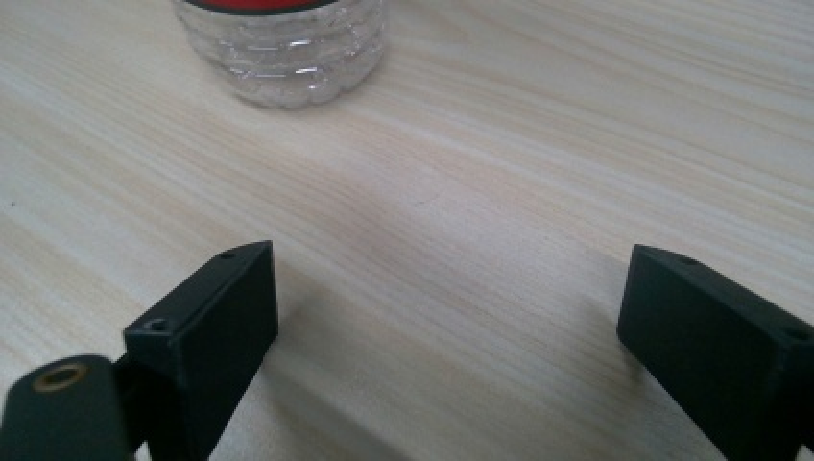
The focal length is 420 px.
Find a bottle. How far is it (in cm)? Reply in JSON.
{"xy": [283, 48], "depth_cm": 11.2}
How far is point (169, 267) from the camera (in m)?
0.109
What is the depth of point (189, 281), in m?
0.068
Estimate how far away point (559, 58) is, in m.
0.147
